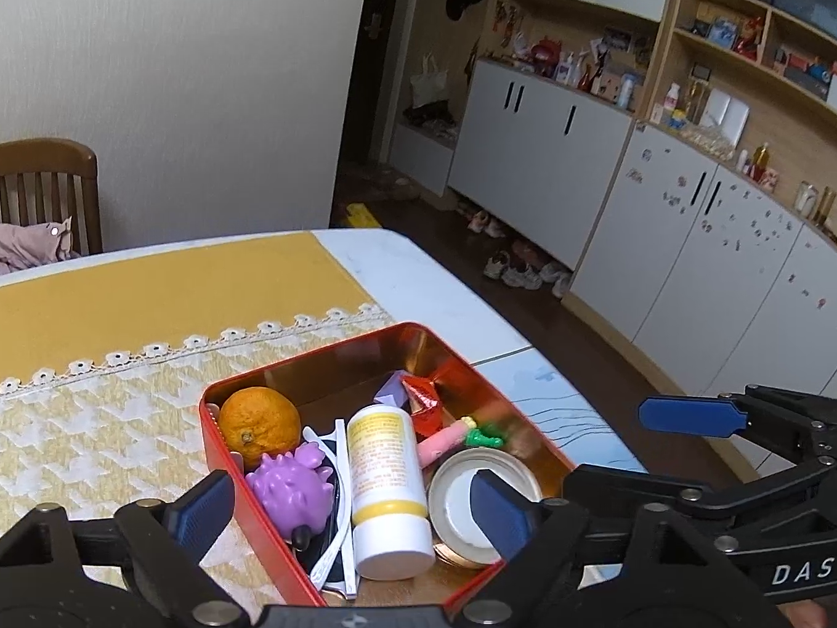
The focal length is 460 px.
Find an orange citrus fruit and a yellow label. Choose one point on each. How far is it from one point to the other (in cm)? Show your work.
Orange citrus fruit: pixel (259, 421), depth ≈ 26.8 cm
Yellow label: pixel (381, 449), depth ≈ 27.3 cm
Offset in the image plane ≈ 7.4 cm
Depth offset = 27.3 − 26.8 = 0.5 cm
Distance = √(offset in the image plane² + depth offset²) = √(7.4² + 0.5²) = 7.4 cm
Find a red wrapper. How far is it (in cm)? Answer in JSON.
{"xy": [422, 389], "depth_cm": 35.0}
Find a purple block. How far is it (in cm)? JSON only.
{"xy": [390, 387], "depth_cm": 35.8}
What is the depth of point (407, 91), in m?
2.649
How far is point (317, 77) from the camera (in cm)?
106.7
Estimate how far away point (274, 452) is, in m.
0.264
